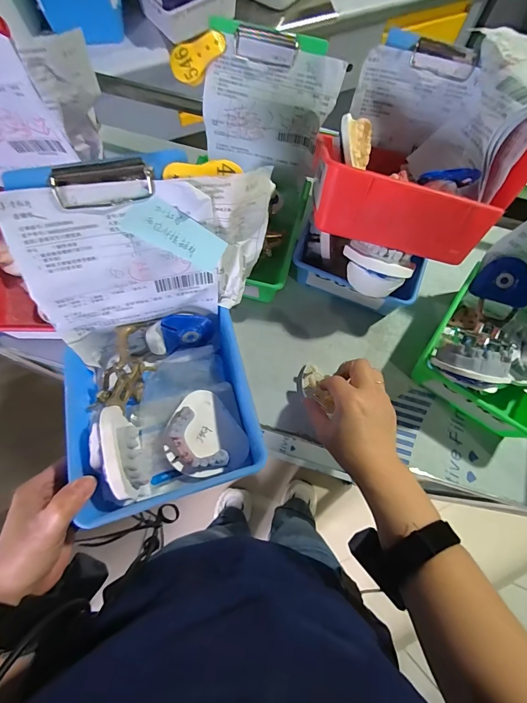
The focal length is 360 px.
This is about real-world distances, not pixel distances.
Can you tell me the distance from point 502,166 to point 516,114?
2.29 inches

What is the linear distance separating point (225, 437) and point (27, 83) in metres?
0.33

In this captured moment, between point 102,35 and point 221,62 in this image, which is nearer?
point 221,62

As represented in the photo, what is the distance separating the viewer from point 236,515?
1.16 m

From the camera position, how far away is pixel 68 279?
10.95 inches

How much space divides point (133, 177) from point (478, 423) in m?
0.45

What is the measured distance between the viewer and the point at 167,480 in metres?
0.33

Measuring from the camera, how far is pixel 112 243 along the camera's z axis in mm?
270

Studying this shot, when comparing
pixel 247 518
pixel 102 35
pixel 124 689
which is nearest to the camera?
pixel 124 689

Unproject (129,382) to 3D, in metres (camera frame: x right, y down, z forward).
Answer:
(-0.126, 0.029, 0.334)

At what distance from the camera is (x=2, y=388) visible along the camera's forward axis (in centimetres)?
154.8

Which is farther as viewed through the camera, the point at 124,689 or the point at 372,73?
the point at 372,73

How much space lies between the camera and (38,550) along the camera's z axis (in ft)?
0.85

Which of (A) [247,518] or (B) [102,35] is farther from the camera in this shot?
(A) [247,518]

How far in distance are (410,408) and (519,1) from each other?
1393 millimetres

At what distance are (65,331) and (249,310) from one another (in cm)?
22.2

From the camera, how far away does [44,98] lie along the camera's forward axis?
284mm

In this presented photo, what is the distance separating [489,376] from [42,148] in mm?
486

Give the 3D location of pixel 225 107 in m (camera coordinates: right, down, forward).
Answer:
(-0.043, -0.276, 0.402)

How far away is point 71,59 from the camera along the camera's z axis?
28.3cm

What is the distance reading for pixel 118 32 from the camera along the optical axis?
735mm

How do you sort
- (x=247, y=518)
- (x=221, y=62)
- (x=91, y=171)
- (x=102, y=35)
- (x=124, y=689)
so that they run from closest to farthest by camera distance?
(x=124, y=689) < (x=91, y=171) < (x=221, y=62) < (x=102, y=35) < (x=247, y=518)

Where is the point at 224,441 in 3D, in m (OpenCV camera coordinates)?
(-0.037, 0.085, 0.337)
